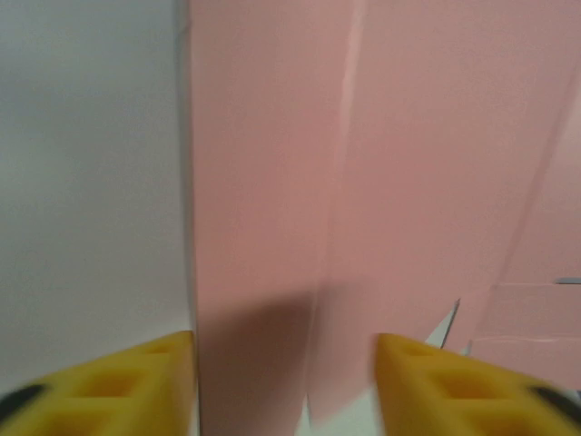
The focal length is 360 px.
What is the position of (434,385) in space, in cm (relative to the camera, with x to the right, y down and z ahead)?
(2.7, 3.1, 6.6)

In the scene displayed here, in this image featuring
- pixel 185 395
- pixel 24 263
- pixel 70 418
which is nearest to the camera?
pixel 70 418

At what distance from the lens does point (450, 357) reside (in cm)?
7.5

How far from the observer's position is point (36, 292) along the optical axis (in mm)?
177

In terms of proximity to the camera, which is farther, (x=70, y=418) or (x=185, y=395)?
(x=185, y=395)

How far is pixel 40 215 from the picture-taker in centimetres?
19.0

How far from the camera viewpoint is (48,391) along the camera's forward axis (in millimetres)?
62

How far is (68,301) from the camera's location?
0.184m

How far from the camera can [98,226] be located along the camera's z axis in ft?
0.677

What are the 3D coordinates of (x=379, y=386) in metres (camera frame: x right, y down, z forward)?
(0.023, 0.042, 0.088)

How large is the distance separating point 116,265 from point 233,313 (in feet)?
0.480

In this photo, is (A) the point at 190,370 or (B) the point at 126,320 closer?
(A) the point at 190,370

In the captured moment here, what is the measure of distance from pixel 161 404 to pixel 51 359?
0.142 m

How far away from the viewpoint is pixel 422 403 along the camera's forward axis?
62 mm

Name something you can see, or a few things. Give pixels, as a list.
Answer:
- pink card (363, 163)

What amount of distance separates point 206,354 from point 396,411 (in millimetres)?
46

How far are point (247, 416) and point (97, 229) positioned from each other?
0.154 metres

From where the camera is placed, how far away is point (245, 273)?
0.086m
